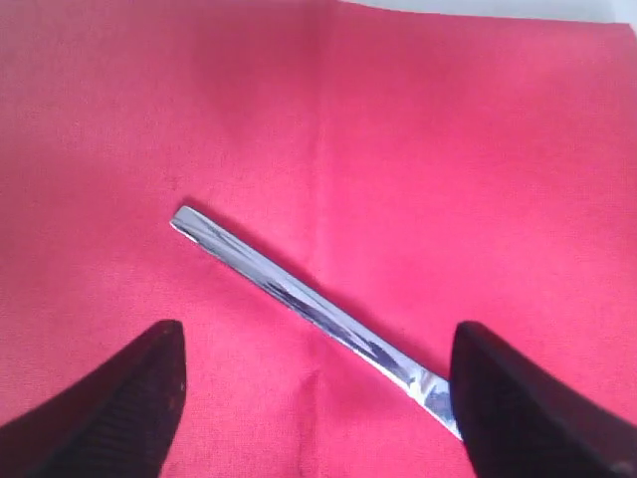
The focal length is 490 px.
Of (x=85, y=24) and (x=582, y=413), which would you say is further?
(x=85, y=24)

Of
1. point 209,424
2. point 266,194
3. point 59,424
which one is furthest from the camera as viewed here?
point 266,194

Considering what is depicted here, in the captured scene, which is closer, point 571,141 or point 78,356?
point 78,356

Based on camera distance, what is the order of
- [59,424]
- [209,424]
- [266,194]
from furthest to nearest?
[266,194]
[209,424]
[59,424]

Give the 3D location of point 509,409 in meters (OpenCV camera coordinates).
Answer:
(0.035, 0.034, 0.090)

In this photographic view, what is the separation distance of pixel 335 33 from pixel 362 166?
5.7 cm

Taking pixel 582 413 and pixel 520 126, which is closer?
pixel 582 413

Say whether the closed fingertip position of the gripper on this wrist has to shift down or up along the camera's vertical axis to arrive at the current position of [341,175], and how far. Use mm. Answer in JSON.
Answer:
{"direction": "up", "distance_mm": 51}

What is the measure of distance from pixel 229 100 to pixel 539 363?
0.500 ft

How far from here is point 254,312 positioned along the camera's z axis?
175mm

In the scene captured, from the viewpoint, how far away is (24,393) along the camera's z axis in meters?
0.161

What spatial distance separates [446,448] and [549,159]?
0.118 meters

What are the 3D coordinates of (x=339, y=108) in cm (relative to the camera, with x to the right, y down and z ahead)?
(0.9, -4.5, 19.6)

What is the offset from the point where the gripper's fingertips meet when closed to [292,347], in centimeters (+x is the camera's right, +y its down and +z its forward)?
(-1.0, 1.1, 5.2)

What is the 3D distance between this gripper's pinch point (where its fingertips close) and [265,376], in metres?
0.056

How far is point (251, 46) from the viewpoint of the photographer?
19.8cm

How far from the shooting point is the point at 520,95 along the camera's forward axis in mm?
204

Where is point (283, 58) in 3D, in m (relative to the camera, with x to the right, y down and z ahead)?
(-0.013, -0.065, 0.198)

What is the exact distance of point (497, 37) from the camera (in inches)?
8.07

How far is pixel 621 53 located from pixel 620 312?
0.360 ft

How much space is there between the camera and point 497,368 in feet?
0.309

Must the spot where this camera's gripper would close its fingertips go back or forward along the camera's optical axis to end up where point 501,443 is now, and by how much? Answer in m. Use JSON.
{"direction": "back", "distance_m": 0.027}

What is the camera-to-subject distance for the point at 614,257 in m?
0.191

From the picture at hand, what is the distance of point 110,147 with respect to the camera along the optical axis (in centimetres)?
18.6

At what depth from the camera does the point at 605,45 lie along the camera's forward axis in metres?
0.210

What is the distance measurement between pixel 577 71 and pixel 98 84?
0.195 meters

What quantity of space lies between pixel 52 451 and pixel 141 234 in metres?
0.119
